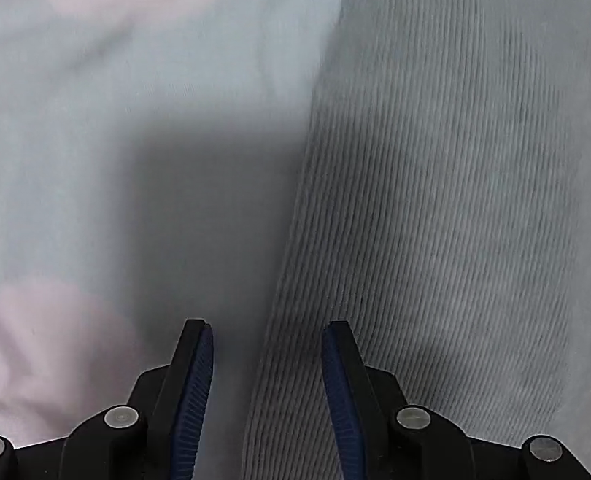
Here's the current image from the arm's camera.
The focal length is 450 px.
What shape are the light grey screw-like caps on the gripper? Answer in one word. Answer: Round
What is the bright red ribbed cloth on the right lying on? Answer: The ribbed cloth on the right is grey, not bright red, and it lies on a pale sheet with pink patches.
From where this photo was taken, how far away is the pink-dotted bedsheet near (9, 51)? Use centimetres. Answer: 11.4 centimetres
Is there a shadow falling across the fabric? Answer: Yes, a soft dark shadow falls across the fabric.
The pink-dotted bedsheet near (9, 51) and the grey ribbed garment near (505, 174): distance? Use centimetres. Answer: 16.6 centimetres
